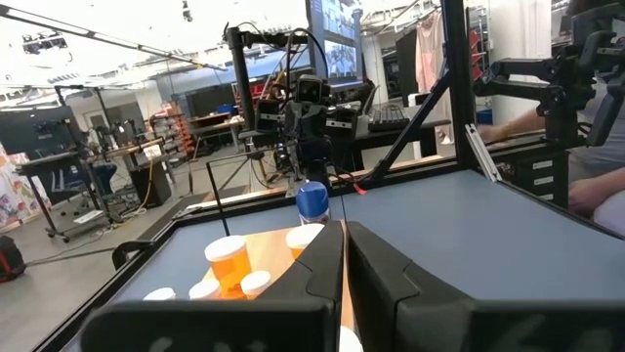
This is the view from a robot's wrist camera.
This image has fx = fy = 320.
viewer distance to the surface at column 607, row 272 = 0.317 metres
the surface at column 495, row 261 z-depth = 0.364 metres
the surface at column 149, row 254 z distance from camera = 0.572 metres
